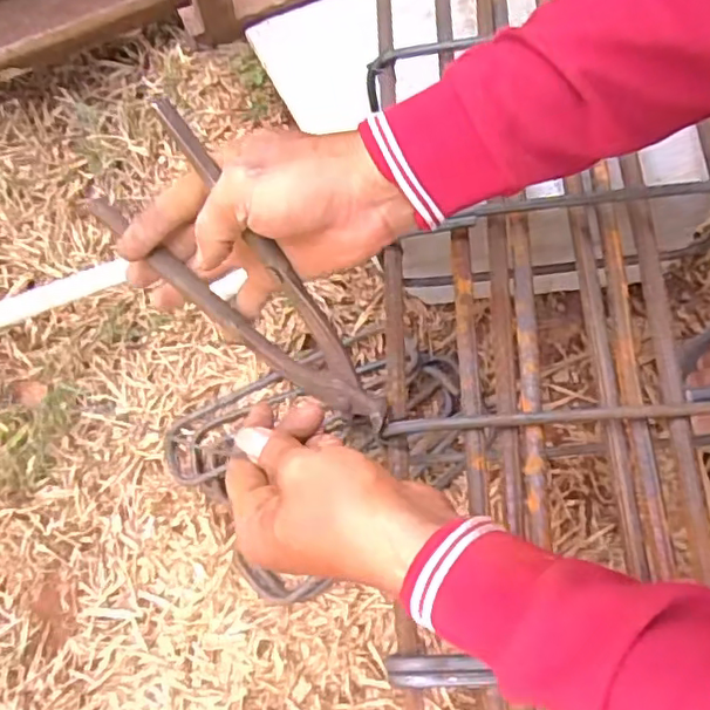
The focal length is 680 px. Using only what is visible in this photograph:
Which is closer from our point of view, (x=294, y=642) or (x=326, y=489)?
(x=326, y=489)

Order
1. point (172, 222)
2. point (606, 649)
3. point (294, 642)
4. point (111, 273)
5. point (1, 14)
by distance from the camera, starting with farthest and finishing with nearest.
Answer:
point (1, 14) > point (111, 273) > point (294, 642) > point (172, 222) > point (606, 649)

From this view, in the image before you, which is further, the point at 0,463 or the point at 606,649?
the point at 0,463

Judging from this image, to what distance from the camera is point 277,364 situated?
409 millimetres

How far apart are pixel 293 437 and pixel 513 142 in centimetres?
18.6

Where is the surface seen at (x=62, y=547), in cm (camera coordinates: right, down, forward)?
(-27.0, 17.8, 62.8)

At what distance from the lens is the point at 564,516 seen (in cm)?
59.3

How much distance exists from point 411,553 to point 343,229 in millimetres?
161

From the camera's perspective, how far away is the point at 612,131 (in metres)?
0.317

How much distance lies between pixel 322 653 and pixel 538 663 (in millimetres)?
357

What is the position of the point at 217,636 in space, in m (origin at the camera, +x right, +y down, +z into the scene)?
(-0.115, 0.236, 0.570)

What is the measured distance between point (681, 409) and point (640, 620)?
0.573 feet

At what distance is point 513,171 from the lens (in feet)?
1.088

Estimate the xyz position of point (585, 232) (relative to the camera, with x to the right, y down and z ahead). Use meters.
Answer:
(0.150, -0.080, 0.444)

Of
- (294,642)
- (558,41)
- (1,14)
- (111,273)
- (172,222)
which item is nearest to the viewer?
(558,41)

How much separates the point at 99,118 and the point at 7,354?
28.7 centimetres

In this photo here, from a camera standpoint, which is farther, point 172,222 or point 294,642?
point 294,642

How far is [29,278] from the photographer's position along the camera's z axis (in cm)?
72.5

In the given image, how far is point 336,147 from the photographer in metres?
0.332

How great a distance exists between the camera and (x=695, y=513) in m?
0.584

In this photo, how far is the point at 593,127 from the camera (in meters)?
0.315

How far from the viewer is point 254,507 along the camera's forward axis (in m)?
0.338

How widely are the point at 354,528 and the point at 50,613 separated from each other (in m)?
0.446
